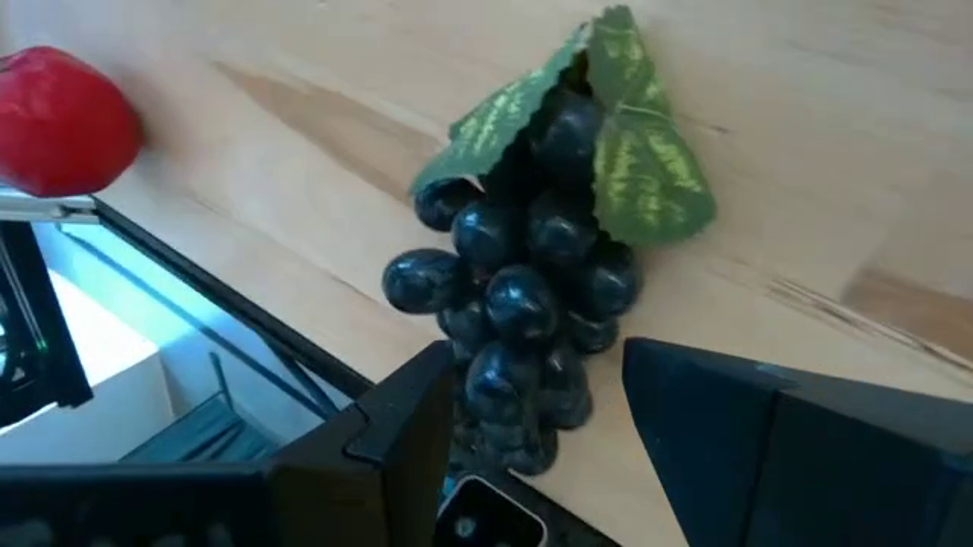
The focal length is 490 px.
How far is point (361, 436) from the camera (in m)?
0.063
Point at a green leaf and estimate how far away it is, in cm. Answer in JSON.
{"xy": [654, 198], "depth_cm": 11.7}
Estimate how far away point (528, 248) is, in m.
0.123
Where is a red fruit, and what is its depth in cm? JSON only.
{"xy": [69, 120], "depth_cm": 20.9}
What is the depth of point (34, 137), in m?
0.204
